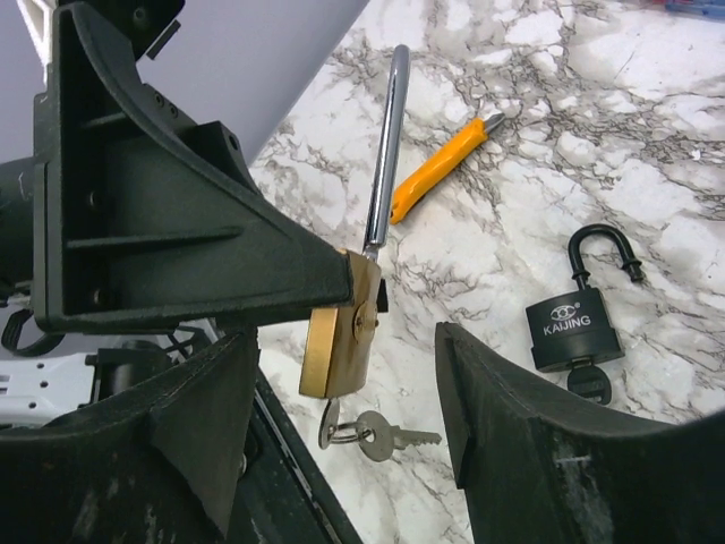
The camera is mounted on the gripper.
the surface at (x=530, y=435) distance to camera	6.5 cm
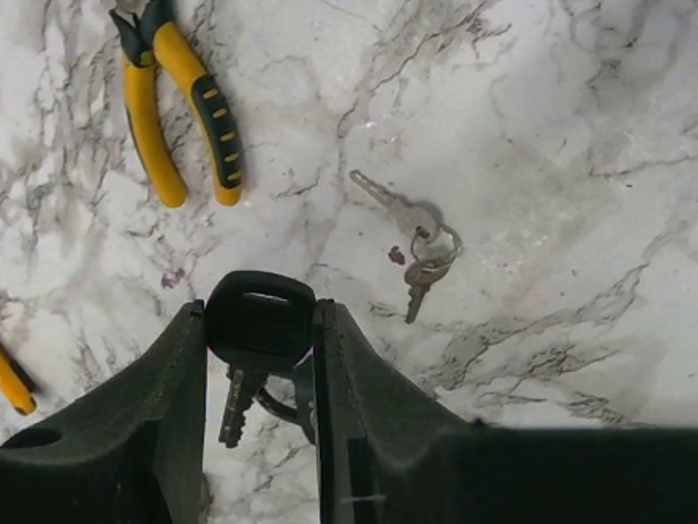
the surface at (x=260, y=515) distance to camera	45.1 cm
